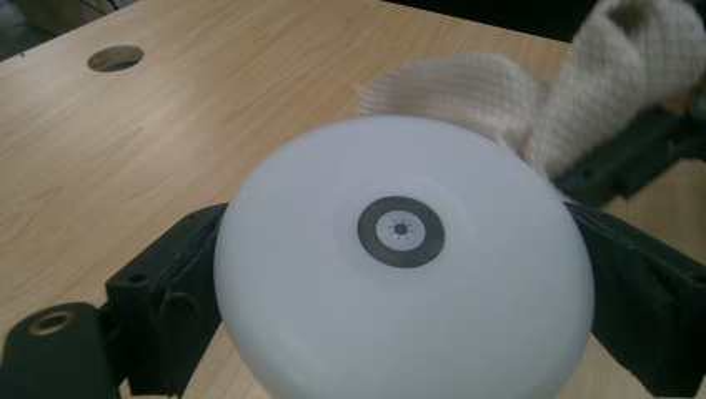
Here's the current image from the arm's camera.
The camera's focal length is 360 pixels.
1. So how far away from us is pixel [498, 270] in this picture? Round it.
approx. 0.07 metres
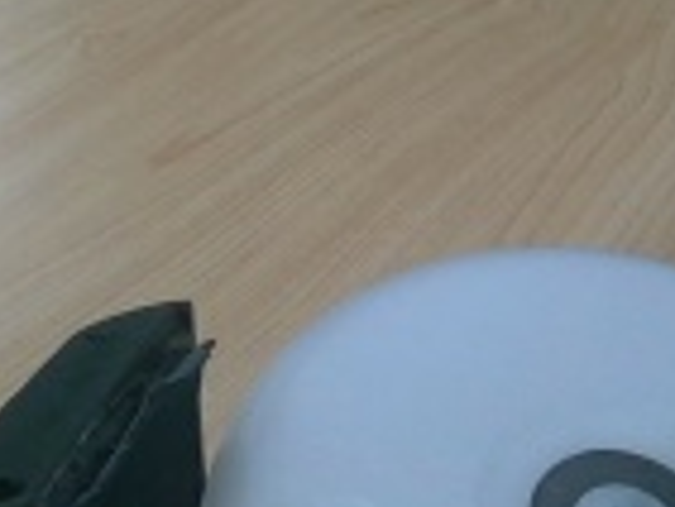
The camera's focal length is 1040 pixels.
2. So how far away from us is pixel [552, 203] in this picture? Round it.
approx. 0.32 metres
